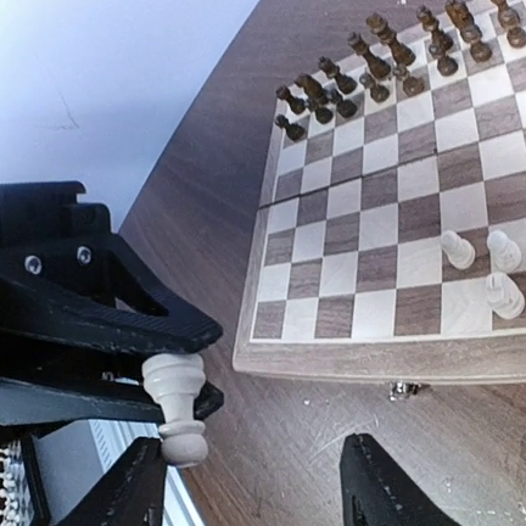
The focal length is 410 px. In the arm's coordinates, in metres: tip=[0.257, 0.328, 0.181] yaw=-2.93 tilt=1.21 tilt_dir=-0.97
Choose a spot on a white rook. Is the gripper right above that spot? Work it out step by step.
White rook: pixel (504, 251)
Spot straight below the gripper: (470, 453)
Offset right in the picture ≈ 0.056 m
Offset up in the picture ≈ 0.088 m
Picture right, in the arm's axes = (cos(yaw), sin(yaw)) = (cos(-2.93), sin(-2.93)) = (-0.978, -0.210)
Picture up, in the arm's axes = (-sin(yaw), cos(yaw)) = (0.210, -0.978)
Move = offset right × picture right + offset up × picture up = 0.056 × (-0.978, -0.210) + 0.088 × (0.210, -0.978) = (-0.036, -0.098) m
New position = tip + move = (0.257, 0.328) + (-0.036, -0.098) = (0.221, 0.230) m
Distance to move = √((-0.036)² + (-0.098)²) = 0.104 m
Lined up (within 0.02 m)? 0.104 ≥ 0.02, so no
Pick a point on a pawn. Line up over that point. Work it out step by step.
Pawn: pixel (504, 295)
Spot straight below the gripper: (470, 453)
Offset right in the picture ≈ 0.050 m
Offset up in the picture ≈ 0.062 m
Picture right, in the arm's axes = (cos(yaw), sin(yaw)) = (cos(-2.93), sin(-2.93)) = (-0.978, -0.210)
Picture up, in the arm's axes = (-sin(yaw), cos(yaw)) = (0.210, -0.978)
Move = offset right × picture right + offset up × picture up = 0.050 × (-0.978, -0.210) + 0.062 × (0.210, -0.978) = (-0.036, -0.071) m
New position = tip + move = (0.257, 0.328) + (-0.036, -0.071) = (0.221, 0.257) m
Distance to move = √((-0.036)² + (-0.071)²) = 0.080 m
Lined up before moving (within 0.02 m)? 0.080 ≥ 0.02, so no
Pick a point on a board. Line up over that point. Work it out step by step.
Board: pixel (477, 155)
Spot straight below the gripper: (470, 453)
Offset right in the picture ≈ 0.064 m
Offset up in the picture ≈ 0.163 m
Picture right, in the arm's axes = (cos(yaw), sin(yaw)) = (cos(-2.93), sin(-2.93)) = (-0.978, -0.210)
Picture up, in the arm's axes = (-sin(yaw), cos(yaw)) = (0.210, -0.978)
Move = offset right × picture right + offset up × picture up = 0.064 × (-0.978, -0.210) + 0.163 × (0.210, -0.978) = (-0.028, -0.173) m
New position = tip + move = (0.257, 0.328) + (-0.028, -0.173) = (0.229, 0.155) m
Distance to move = √((-0.028)² + (-0.173)²) = 0.175 m
Lined up before moving (within 0.02 m)? 0.175 ≥ 0.02, so no
